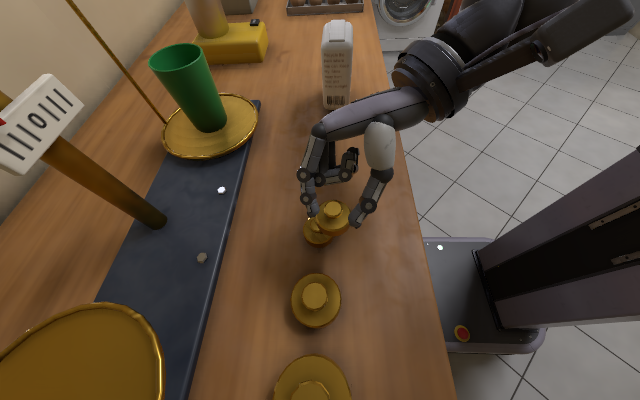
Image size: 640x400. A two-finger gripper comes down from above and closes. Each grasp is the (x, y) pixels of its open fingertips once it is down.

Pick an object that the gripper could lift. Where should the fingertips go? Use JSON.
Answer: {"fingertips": [[278, 297], [356, 305]]}

